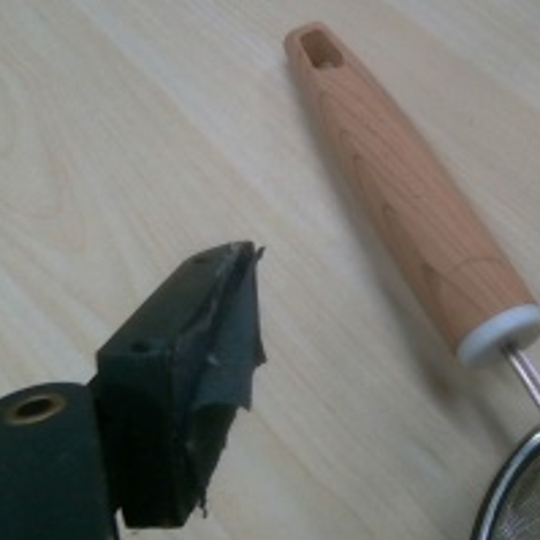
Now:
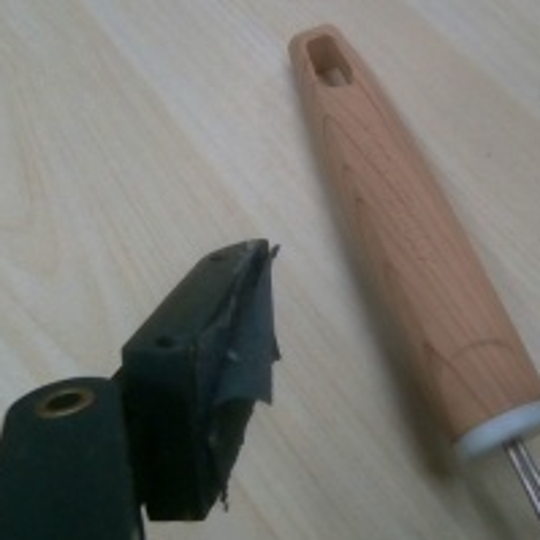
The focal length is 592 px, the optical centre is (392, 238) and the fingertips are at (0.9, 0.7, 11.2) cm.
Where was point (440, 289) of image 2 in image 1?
[433, 220]
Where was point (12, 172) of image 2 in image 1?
[40, 169]
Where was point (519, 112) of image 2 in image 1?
[495, 86]
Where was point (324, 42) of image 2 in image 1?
[315, 35]
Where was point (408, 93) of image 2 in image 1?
[394, 77]
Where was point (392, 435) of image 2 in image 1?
[398, 365]
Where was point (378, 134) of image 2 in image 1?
[370, 103]
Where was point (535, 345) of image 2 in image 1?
[524, 273]
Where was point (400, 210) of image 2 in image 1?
[394, 160]
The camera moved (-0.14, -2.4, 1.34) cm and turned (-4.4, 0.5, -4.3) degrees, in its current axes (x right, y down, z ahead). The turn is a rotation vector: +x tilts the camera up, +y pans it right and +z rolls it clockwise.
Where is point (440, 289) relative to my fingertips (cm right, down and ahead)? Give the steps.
In image 1: (433, 220)
Lens distortion: small
With the camera's turn undone = (433, 220) rotated by (4.4, -0.5, 4.3) degrees = (431, 177)
Parallax in y = 177 - 289 = -112 px
Pixels from centre = 177 - 238 = -61 px
Depth = (focal length * move down - pixels from centre * move ahead) / parallax = (592 * (-2.4) - (-61) * 1.34) / (-112) = (-1420.8 - (-81.74)) / (-112) = -1339.06 / (-112) = 12.0 cm
Right of the camera = (x - centre x) * depth / focal length = (440 - 392) * 12.0 / 592 = 1.0 cm
Down from the camera = (y - centre y) * depth / focal length = (289 - 238) * 12.0 / 592 = 1.0 cm
Offset = (right, down, depth) - fingertips = (1.0, 1.0, 12.0) - (0.9, 0.7, 11.2) = (0.1, 0.3, 0.8) cm
Between the fingers? maybe
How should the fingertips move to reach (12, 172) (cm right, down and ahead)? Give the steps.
In image 1: (40, 169)
Lens distortion: small
With the camera's turn undone = (40, 169) rotated by (4.4, -0.5, 4.3) degrees = (36, 95)
Parallax in y = 95 - 172 = -77 px
Pixels from centre = 95 - 238 = -143 px
Depth = (focal length * move down - pixels from centre * move ahead) / parallax = (592 * (-2.4) - (-143) * 1.34) / (-77) = (-1420.8 - (-191.62)) / (-77) = -1229.18 / (-77) = 16.0 cm
Right of the camera = (x - centre x) * depth / focal length = (12 - 392) * 16.0 / 592 = -10.3 cm
Down from the camera = (y - centre y) * depth / focal length = (172 - 238) * 16.0 / 592 = -1.8 cm
Offset = (right, down, depth) - fingertips = (-10.3, -1.8, 16.0) - (0.9, 0.7, 11.2) = (-11.2, -2.5, 4.8) cm
Between the fingers? no
